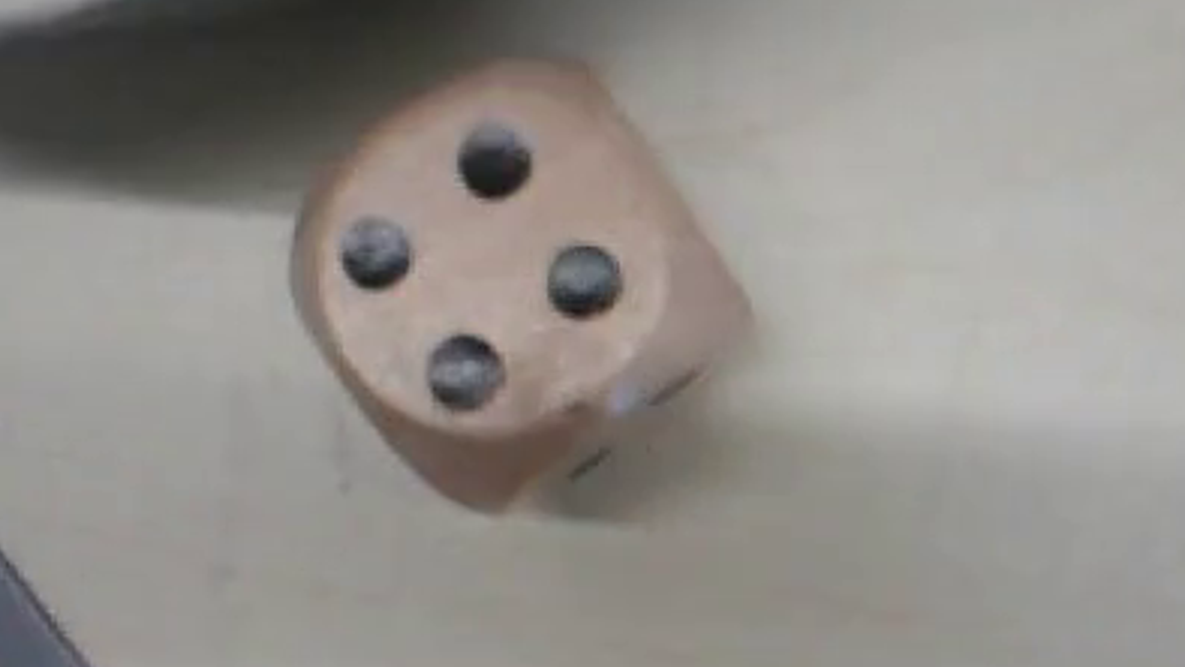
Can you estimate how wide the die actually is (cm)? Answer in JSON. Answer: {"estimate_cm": 3.0}
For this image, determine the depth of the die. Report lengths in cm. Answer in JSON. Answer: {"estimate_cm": 11.2}
